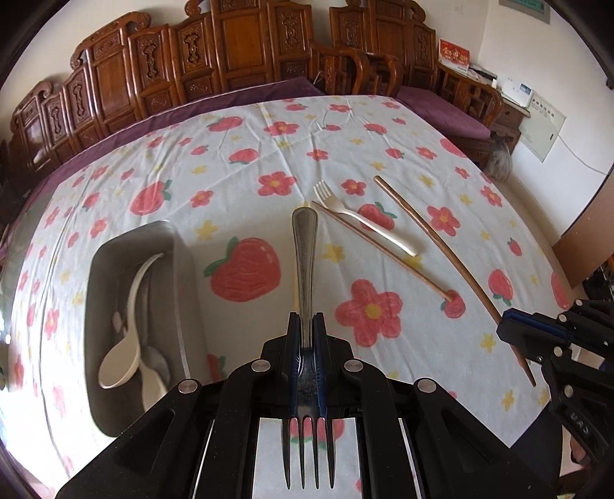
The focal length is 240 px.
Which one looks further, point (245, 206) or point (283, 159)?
point (283, 159)

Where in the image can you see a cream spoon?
(125,346)

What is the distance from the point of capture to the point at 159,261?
24.5cm

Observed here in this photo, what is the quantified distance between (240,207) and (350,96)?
1.652ft

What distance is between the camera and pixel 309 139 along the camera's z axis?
0.385 m

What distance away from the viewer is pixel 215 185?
318 mm

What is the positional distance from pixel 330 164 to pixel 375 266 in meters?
0.187

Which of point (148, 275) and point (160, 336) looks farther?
point (148, 275)

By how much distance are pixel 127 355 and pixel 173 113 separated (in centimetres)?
104.8

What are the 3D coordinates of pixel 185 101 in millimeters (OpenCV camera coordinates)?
(-597, -792, 856)

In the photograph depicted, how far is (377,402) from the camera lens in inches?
2.37

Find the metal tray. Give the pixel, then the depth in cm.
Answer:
[180, 269], 19.7 cm

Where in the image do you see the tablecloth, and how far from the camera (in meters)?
(345, 127), 0.420 meters

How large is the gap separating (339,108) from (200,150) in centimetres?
33.6

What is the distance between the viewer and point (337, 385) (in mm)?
73

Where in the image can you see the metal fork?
[305, 253]

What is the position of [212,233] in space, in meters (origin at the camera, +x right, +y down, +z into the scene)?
(-0.115, -0.034, 0.271)

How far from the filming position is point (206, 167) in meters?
0.345

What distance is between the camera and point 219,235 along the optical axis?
0.269 m

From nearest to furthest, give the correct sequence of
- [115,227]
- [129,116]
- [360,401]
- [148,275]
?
1. [360,401]
2. [148,275]
3. [115,227]
4. [129,116]

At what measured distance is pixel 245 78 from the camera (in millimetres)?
865
